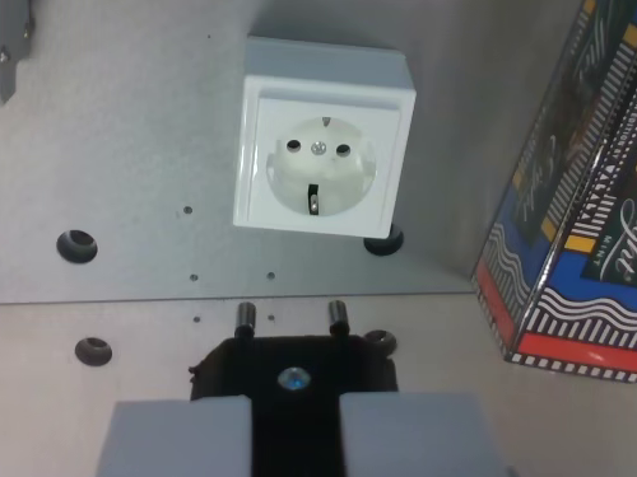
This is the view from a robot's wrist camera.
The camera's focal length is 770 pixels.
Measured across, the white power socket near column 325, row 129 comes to 0.06 meters.
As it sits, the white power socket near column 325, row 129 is 0.05 meters tall.
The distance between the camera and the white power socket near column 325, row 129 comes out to 0.29 meters.
